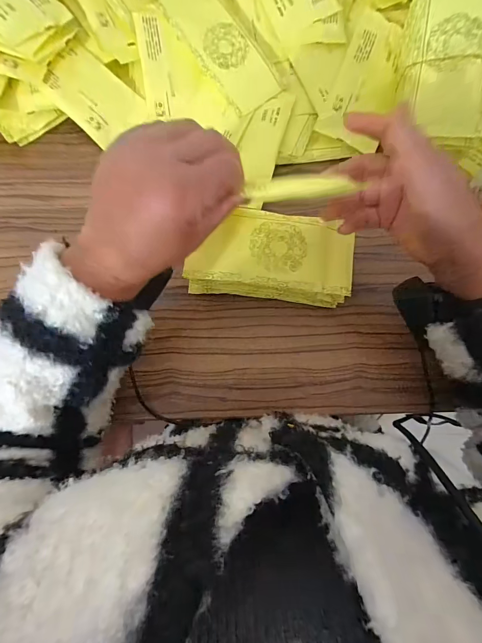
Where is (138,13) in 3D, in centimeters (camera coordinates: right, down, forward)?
(-12.9, -38.7, 41.0)

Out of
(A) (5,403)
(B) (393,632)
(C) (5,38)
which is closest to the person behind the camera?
(B) (393,632)

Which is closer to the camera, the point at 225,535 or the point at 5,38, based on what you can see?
the point at 225,535

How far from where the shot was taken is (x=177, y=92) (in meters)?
0.422

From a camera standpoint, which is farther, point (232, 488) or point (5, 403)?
point (5, 403)

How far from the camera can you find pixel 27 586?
0.442ft

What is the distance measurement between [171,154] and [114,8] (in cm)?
38.6

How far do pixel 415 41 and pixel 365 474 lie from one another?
450mm

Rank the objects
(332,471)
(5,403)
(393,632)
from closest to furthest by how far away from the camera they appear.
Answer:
(393,632)
(332,471)
(5,403)

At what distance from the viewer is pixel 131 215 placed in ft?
0.669

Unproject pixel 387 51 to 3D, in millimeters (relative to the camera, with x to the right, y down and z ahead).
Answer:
(189, -348, 421)

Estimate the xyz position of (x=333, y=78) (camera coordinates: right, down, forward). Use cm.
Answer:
(11.8, -30.9, 41.6)

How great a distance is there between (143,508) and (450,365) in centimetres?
28.1

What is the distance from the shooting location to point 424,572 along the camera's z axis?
0.158m

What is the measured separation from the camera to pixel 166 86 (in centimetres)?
42.2

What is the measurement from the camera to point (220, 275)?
33.7 centimetres

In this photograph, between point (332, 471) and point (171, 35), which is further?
point (171, 35)

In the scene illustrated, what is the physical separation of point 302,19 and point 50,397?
0.530 m

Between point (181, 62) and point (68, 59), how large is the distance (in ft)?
0.474

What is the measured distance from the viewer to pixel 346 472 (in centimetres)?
17.5

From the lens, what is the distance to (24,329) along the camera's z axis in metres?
0.227

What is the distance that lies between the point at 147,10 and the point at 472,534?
1.984 feet

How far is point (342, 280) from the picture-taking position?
34.5 cm
